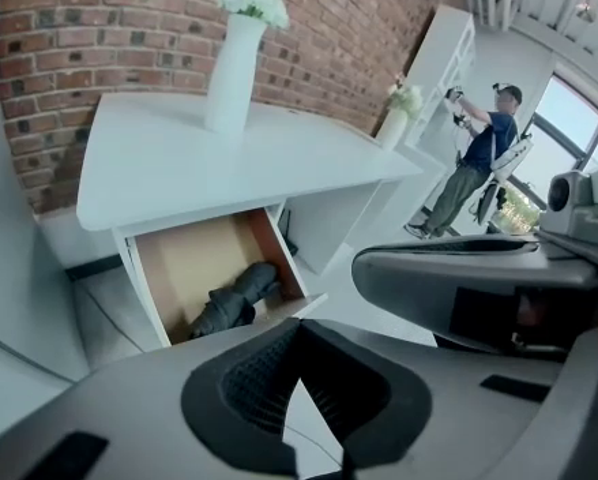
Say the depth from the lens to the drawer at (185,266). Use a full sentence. Measured from the camera, the drawer at (185,266) is 0.420 m away.
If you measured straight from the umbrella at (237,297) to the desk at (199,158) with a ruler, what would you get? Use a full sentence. Going straight from the umbrella at (237,297) to the desk at (199,158) covers 0.253 m.
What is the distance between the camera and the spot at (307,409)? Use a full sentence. The depth of the spot at (307,409) is 0.694 m.
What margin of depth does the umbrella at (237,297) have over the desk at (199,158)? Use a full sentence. Subtracting the depth of the desk at (199,158) from that of the umbrella at (237,297) gives 0.072 m.
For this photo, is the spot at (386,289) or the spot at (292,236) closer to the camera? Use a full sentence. Looking at the spot at (386,289) and the spot at (292,236), what sits nearer the lens is the spot at (386,289).
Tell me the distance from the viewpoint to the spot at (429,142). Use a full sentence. From where the picture was taken, the spot at (429,142) is about 2.048 m away.
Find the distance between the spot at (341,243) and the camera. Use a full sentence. The spot at (341,243) lies at roughly 1.031 m from the camera.
